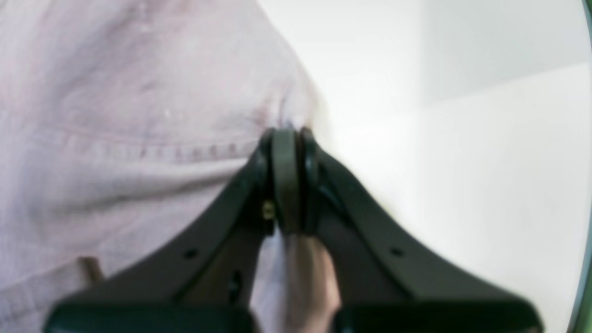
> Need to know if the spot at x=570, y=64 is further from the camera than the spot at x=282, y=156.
Yes.
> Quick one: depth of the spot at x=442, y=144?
11.8 centimetres.
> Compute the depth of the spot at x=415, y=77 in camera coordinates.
12.0 centimetres.
